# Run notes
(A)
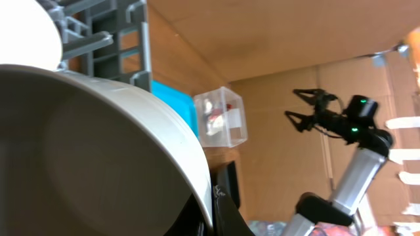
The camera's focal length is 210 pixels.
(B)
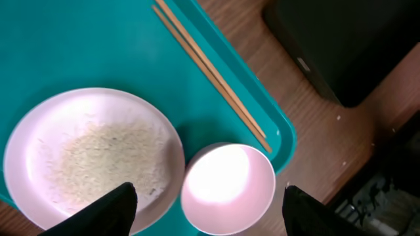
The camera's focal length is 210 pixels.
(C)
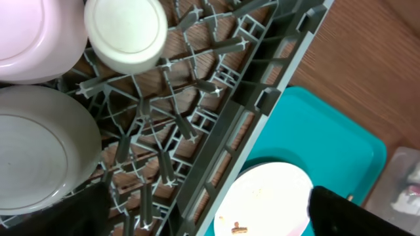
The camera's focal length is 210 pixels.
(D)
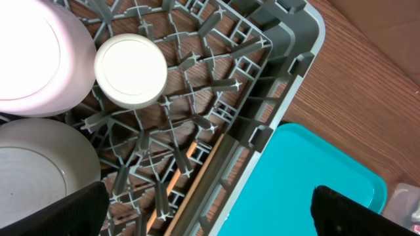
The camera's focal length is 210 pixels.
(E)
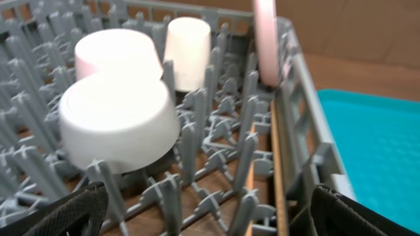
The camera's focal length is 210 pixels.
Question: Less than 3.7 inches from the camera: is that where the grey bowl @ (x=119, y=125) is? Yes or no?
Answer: no

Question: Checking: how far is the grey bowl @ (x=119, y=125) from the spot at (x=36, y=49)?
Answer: 15.2 inches

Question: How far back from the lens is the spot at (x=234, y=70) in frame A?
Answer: 41.0 inches

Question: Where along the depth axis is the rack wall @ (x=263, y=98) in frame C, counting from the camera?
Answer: 9.4 inches

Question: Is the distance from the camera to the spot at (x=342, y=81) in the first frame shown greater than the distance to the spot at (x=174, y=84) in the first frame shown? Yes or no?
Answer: yes

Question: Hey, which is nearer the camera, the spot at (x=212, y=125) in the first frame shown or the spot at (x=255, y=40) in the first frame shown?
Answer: the spot at (x=212, y=125) in the first frame shown

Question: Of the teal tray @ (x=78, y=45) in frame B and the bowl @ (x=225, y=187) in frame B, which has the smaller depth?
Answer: the teal tray

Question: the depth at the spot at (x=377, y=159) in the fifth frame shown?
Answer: 11.2 inches

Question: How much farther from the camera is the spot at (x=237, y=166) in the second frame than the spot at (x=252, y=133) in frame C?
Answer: 2.7 inches

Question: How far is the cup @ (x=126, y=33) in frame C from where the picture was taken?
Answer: 6.0 inches

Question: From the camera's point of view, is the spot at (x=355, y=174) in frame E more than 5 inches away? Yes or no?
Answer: yes

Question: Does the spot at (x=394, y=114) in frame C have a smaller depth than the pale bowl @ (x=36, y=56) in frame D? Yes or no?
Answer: no

